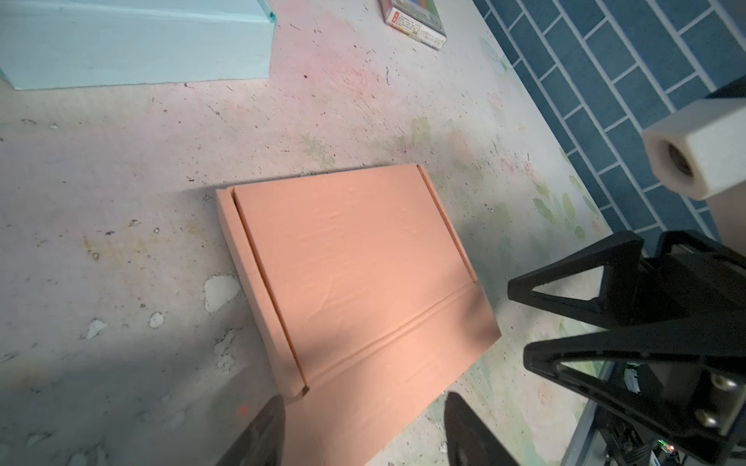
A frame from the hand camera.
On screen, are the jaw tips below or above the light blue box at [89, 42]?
below
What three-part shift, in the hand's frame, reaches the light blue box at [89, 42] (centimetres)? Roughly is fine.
left: 15, up: 12, forward: 12
